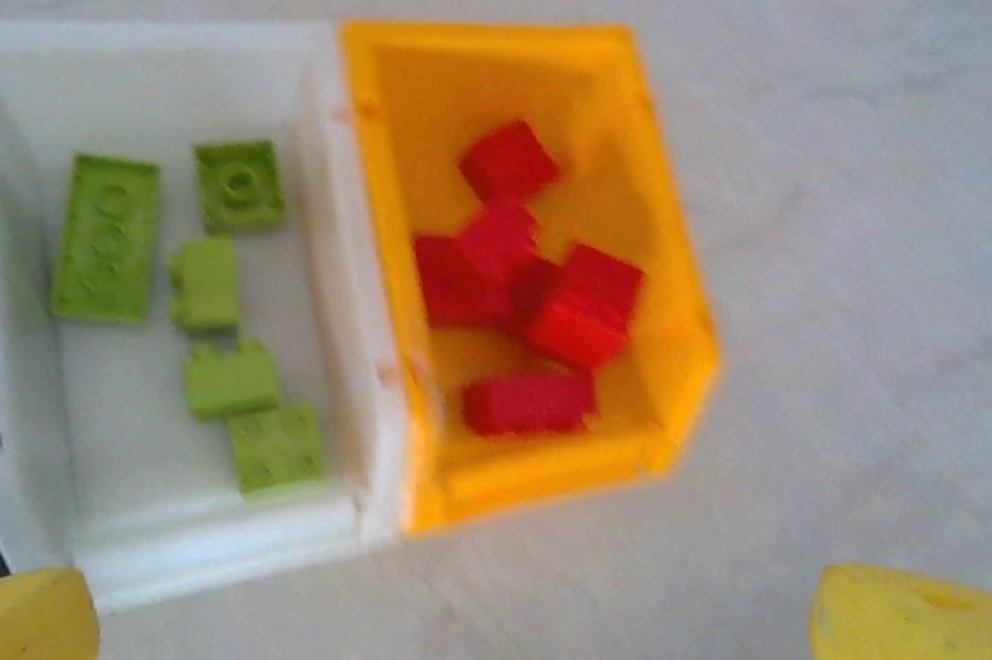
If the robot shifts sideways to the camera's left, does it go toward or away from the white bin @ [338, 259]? Toward
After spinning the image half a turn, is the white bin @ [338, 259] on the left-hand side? No
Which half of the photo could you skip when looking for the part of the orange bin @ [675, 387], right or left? Left
